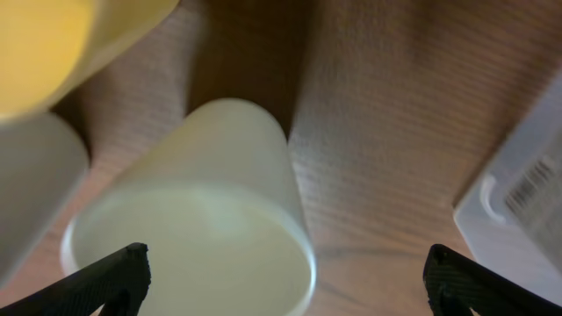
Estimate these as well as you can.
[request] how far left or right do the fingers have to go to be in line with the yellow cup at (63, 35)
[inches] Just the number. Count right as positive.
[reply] -1.7
